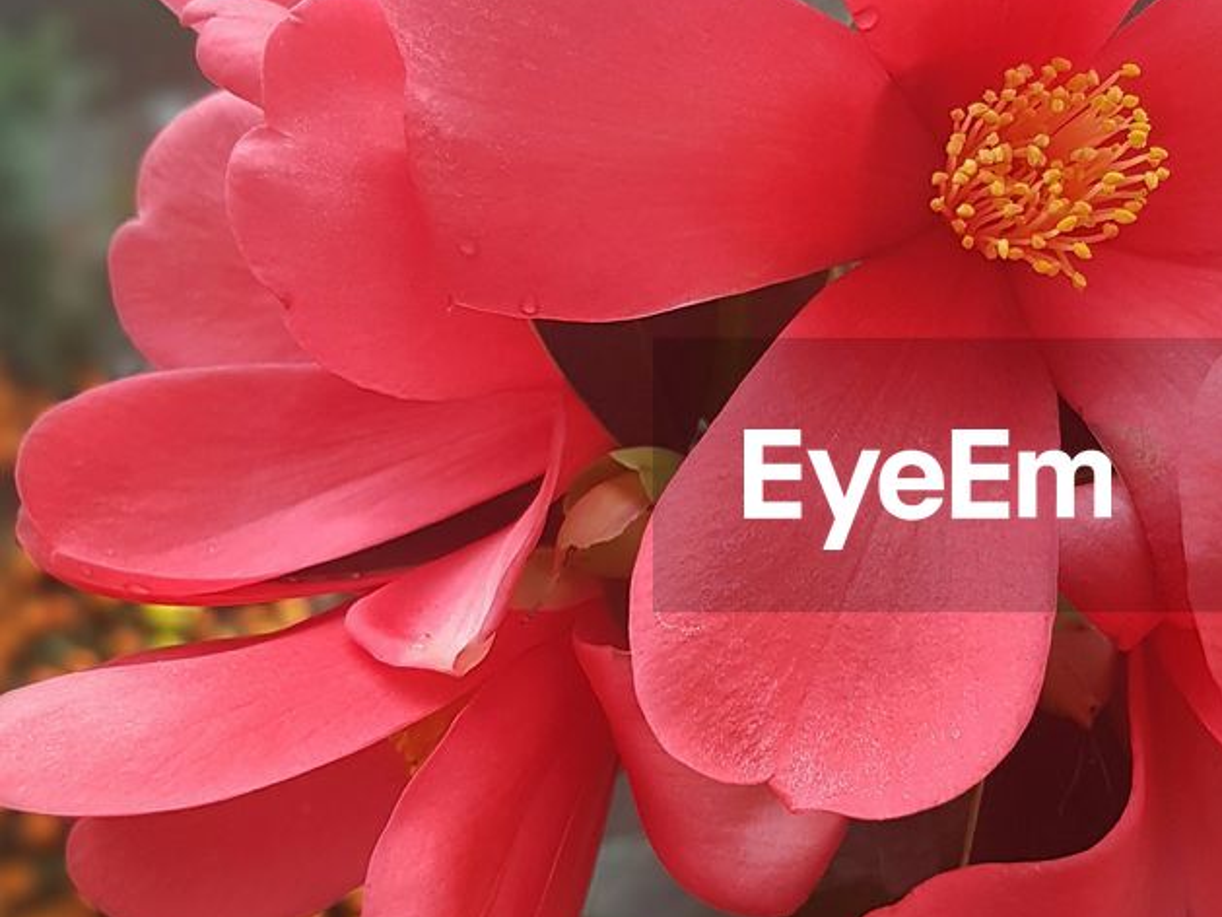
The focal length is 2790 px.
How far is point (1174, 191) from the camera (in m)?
0.22
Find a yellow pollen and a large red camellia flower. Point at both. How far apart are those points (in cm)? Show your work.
Yellow pollen: pixel (1050, 166), depth ≈ 21.7 cm
Large red camellia flower: pixel (1015, 84), depth ≈ 21.9 cm
Difference in the image plane ≈ 0.7 cm
Depth difference = 21.9 - 21.7 = 0.2 cm
Straight-line distance = √(difference in the image plane² + depth difference²) = √(0.7² + 0.2²) = 0.7 cm
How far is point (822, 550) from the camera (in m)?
0.21
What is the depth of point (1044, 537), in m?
0.21
